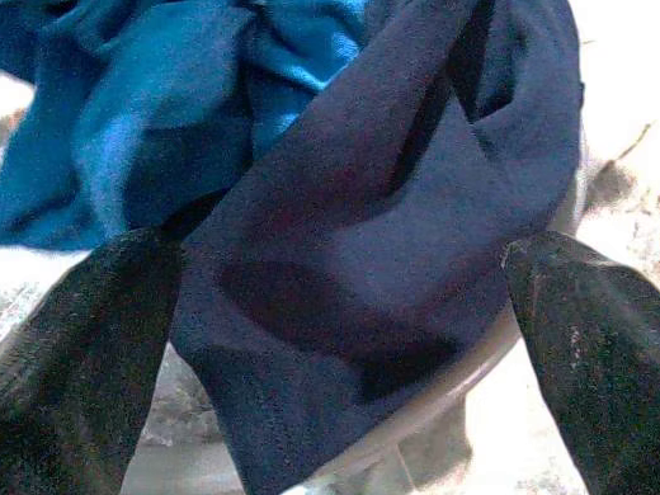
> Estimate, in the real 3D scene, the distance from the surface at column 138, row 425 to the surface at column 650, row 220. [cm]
90.7 centimetres
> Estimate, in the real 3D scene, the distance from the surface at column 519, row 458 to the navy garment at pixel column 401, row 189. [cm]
61.5 centimetres
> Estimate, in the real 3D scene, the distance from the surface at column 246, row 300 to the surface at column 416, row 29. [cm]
8.6 centimetres
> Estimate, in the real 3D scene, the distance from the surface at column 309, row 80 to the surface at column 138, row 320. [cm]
9.7 centimetres
